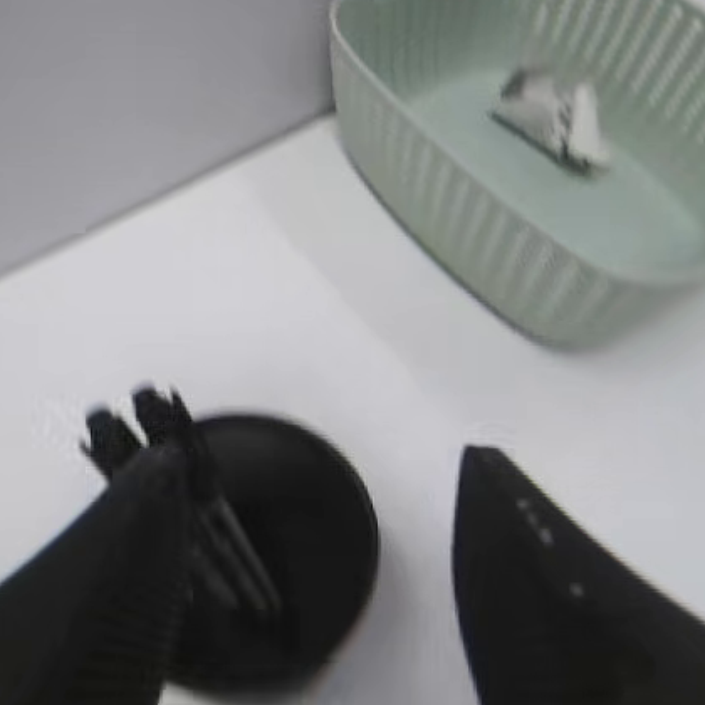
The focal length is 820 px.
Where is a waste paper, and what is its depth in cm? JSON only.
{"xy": [553, 113], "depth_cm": 43.6}
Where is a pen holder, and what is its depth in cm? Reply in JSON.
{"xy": [269, 549], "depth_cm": 24.6}
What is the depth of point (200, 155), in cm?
42.4
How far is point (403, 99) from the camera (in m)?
0.460
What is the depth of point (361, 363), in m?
0.375
